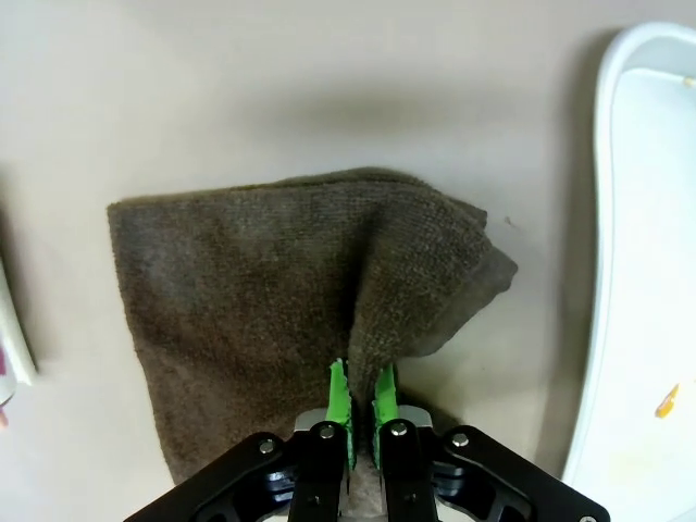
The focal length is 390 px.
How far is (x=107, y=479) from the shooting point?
0.194 metres

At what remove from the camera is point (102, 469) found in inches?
7.55

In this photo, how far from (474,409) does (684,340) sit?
0.412 ft

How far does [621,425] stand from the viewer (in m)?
0.169

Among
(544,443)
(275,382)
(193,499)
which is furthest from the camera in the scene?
(544,443)

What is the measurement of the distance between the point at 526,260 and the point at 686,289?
100 millimetres

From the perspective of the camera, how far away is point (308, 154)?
14.2cm

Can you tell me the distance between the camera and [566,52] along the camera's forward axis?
0.415ft

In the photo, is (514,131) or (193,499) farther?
(514,131)

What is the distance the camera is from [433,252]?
127 millimetres

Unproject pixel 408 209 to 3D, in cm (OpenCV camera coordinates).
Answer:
(2.0, -2.0, 13.0)

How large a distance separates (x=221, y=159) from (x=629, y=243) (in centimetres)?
17.3

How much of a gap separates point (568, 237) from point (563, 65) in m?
0.071

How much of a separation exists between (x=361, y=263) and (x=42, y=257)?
0.157 m

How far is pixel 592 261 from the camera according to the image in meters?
0.148

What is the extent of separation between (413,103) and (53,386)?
235mm

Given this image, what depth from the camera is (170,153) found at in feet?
0.467

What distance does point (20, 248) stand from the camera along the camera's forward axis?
15.5 cm

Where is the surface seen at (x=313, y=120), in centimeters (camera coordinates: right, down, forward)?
(-1.3, -5.4, 13.8)

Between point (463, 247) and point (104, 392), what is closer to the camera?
point (463, 247)

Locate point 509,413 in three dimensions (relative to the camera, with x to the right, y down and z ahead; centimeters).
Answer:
(7.6, 6.8, 16.9)

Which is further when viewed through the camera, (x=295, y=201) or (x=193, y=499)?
(x=295, y=201)

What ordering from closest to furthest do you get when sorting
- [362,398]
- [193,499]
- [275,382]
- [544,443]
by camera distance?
1. [193,499]
2. [362,398]
3. [275,382]
4. [544,443]
